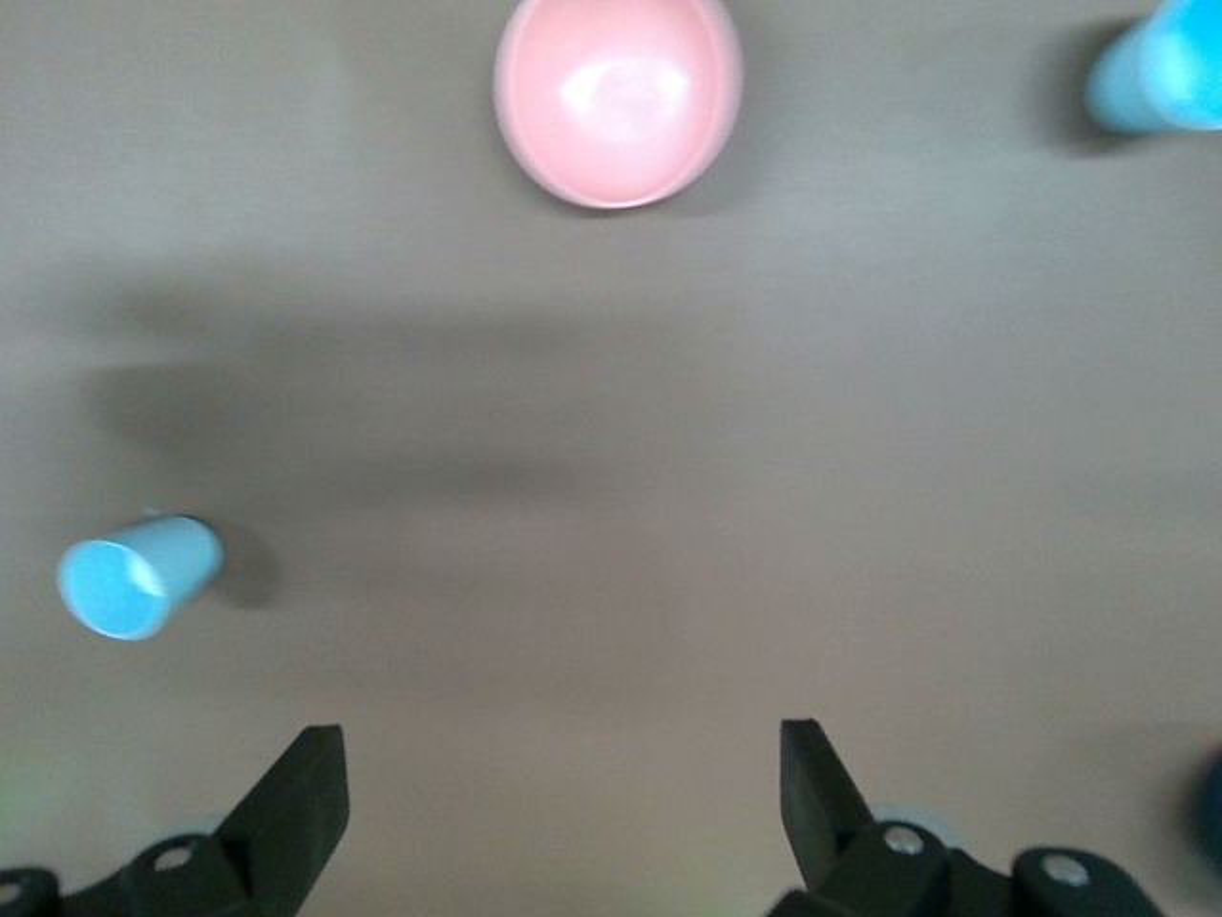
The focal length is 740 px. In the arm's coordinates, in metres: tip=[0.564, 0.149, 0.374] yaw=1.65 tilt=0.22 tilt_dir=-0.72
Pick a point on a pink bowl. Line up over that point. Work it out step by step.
Pink bowl: pixel (619, 96)
Where the gripper would land: (677, 406)
Gap right in the image ~ -0.038 m
Gap up in the image ~ 0.201 m
Image right, in the arm's axes = (cos(yaw), sin(yaw)) = (cos(1.65), sin(1.65)) = (-0.079, 0.997)
Image up, in the arm's axes = (-sin(yaw), cos(yaw)) = (-0.997, -0.079)
Move = gap right * image right + gap up * image up = -0.038 * (-0.079, 0.997) + 0.201 * (-0.997, -0.079) = (-0.197, -0.054) m
New position = tip + move = (0.564, 0.149) + (-0.197, -0.054) = (0.367, 0.095) m
Length of the move = sqrt((-0.197)**2 + (-0.054)**2) = 0.204 m
Lined up before the move (within 0.02 m)? 0.204 >= 0.02, so no
